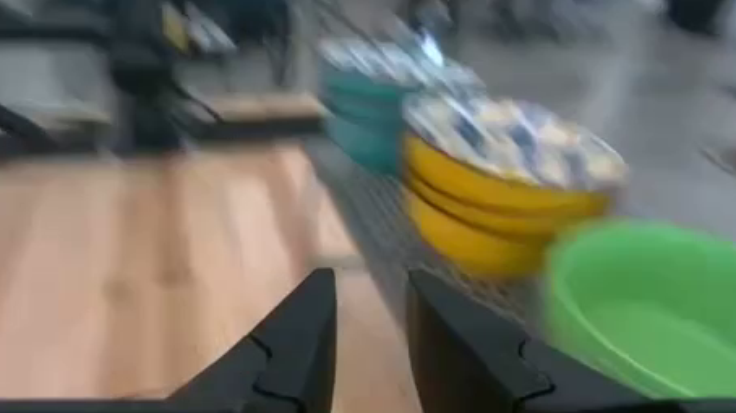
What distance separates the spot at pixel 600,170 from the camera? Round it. 0.29 m
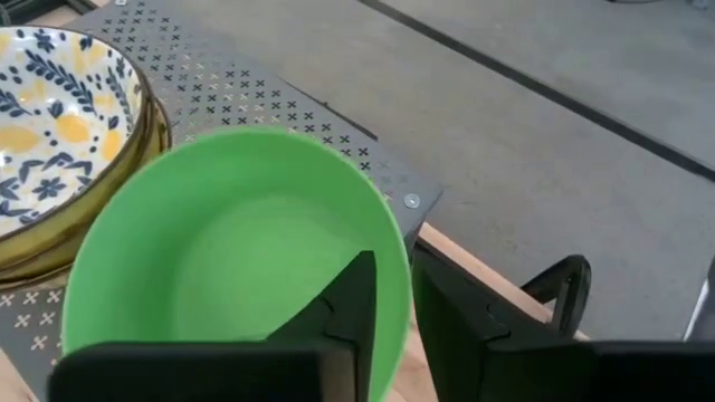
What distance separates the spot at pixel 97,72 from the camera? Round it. 0.19 m
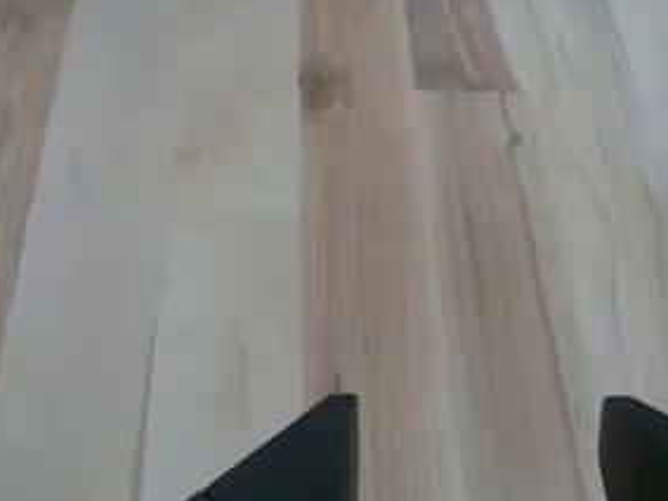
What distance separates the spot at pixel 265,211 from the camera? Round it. 0.26 m
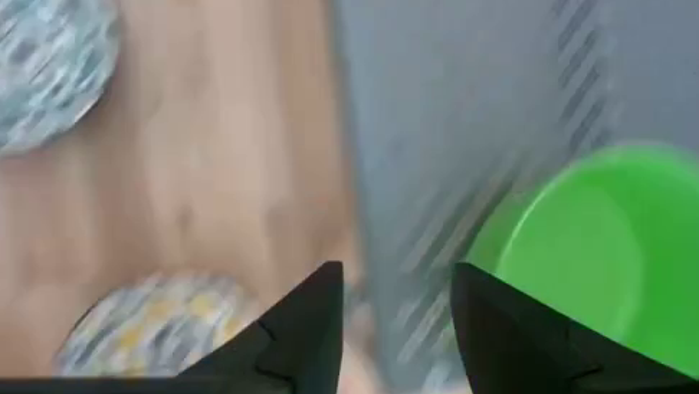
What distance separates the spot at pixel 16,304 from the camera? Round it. 0.28 m
